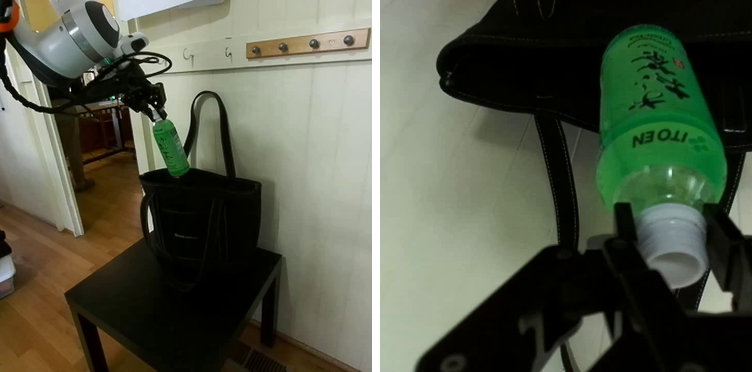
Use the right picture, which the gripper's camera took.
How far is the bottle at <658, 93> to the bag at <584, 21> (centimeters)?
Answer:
23
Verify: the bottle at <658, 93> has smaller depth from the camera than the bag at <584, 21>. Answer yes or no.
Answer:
yes
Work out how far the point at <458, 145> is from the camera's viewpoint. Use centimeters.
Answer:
59
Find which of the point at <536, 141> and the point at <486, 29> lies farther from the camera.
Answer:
point at <536, 141>
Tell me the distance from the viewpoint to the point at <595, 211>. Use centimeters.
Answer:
53
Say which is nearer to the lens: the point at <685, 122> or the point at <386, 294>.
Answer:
point at <685, 122>
